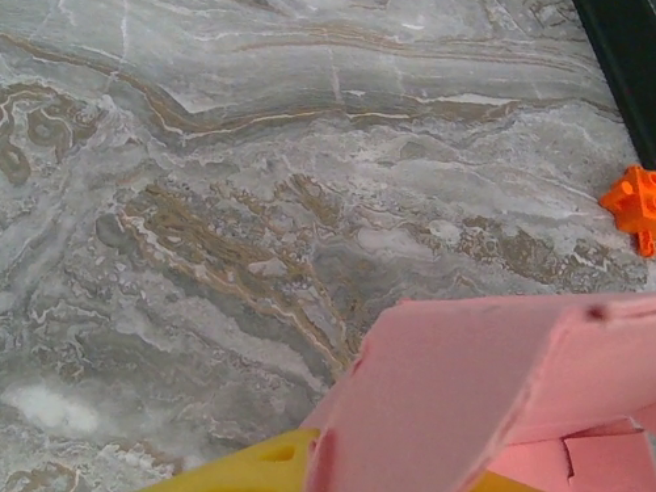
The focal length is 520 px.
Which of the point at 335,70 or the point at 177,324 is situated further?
the point at 335,70

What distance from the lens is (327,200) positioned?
9.71 inches

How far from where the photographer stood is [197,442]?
0.614ft

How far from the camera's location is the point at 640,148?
32.8cm

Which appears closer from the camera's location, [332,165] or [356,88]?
[332,165]

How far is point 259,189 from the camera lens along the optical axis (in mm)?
238

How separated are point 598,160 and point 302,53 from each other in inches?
7.53

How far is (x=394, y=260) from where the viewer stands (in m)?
0.24

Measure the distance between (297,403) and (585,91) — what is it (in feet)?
0.92

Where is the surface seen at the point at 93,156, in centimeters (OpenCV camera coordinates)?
(-10.0, -3.8, 22.0)

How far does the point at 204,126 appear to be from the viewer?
0.796ft

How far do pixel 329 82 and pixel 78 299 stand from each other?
0.17 metres

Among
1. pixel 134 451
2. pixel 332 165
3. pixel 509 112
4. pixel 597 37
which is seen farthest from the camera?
pixel 597 37

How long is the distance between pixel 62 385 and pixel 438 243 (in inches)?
6.90

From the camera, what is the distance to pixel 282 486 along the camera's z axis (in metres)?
0.07

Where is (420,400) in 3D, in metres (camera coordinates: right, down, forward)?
(0.012, 0.020, 0.065)

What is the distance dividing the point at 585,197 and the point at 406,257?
130 millimetres

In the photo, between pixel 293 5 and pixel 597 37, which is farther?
pixel 597 37

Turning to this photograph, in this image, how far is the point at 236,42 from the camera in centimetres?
26.8

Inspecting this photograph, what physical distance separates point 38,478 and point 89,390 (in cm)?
3.2

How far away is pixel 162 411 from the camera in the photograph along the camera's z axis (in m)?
0.19

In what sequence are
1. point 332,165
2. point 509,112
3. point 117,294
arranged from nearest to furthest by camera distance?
point 117,294 → point 332,165 → point 509,112

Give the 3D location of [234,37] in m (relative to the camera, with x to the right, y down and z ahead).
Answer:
(-0.049, -0.108, 0.269)
